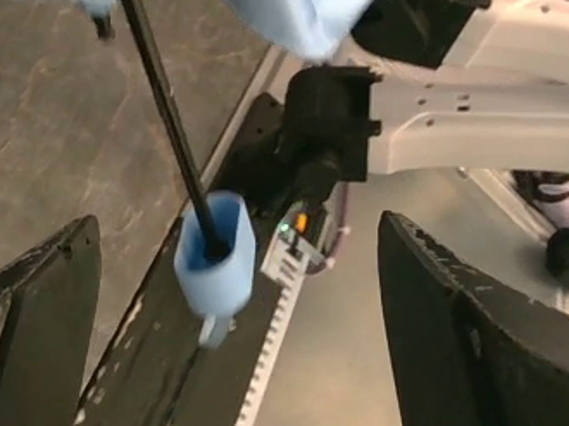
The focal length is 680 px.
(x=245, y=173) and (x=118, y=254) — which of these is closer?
(x=118, y=254)

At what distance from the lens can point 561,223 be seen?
0.948 metres

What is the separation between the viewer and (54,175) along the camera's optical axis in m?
0.479

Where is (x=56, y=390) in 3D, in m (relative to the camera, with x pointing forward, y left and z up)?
(0.115, 0.039, -0.030)

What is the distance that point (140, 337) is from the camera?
0.485m

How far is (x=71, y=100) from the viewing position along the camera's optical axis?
1.665 ft

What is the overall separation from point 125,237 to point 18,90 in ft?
0.439

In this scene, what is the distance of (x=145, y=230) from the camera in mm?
517

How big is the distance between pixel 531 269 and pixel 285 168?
49.0 centimetres

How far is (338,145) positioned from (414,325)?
1.254 ft

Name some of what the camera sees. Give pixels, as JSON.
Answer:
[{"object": "black shaft", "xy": [154, 81]}]

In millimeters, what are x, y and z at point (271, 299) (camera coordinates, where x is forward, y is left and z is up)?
(576, 12, -71)

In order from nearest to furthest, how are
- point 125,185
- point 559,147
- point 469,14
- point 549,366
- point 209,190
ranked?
1. point 549,366
2. point 469,14
3. point 559,147
4. point 125,185
5. point 209,190

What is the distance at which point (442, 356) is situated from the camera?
10.5 centimetres

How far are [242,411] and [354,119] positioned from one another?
23.3 cm

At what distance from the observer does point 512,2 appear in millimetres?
371

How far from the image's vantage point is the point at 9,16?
493 mm

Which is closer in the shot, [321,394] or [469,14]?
[469,14]
